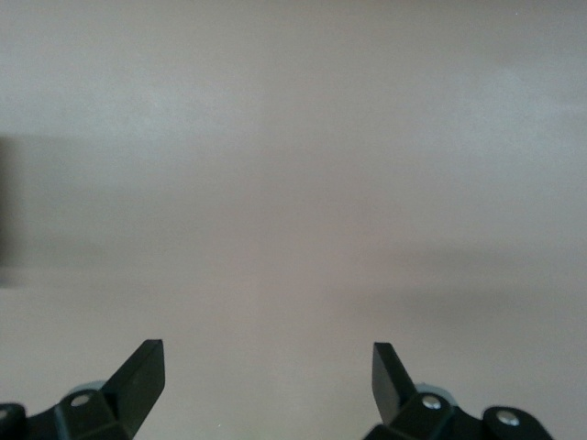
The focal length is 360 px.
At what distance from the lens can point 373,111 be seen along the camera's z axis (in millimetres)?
536

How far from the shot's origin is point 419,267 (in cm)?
57.0

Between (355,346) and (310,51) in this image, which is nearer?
(310,51)

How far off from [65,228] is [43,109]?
0.623 ft

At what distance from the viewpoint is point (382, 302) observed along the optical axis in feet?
1.905

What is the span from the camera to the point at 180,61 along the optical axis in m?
0.533

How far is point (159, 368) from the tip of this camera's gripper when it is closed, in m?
0.049

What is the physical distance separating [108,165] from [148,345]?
500 millimetres

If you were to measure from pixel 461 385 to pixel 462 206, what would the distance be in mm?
306

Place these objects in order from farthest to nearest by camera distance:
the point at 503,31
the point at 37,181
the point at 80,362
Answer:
the point at 80,362, the point at 37,181, the point at 503,31

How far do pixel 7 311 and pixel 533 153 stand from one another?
0.897 metres

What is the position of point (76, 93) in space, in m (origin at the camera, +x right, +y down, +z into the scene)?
(-0.340, -0.198, 0.545)

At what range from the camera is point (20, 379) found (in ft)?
2.039

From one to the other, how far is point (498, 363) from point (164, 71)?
71.5cm

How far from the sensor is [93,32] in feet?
1.739

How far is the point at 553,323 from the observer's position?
57.7 cm

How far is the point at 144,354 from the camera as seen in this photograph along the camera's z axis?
0.134 meters

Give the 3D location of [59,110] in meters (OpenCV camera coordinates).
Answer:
(-0.370, -0.174, 0.549)

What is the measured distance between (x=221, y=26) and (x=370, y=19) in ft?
0.719

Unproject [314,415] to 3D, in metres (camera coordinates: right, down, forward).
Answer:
(0.032, 0.339, 0.615)

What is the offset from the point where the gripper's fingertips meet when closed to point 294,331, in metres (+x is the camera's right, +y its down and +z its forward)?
(0.009, 0.124, 0.429)

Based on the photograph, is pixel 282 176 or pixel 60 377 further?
pixel 60 377

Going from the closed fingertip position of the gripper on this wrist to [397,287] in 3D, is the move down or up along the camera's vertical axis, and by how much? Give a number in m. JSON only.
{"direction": "down", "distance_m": 0.047}

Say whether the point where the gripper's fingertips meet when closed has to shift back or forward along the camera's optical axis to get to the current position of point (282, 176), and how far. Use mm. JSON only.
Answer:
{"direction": "forward", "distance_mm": 391}

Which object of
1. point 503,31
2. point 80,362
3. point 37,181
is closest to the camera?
point 503,31

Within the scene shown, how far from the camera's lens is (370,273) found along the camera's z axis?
22.60 inches
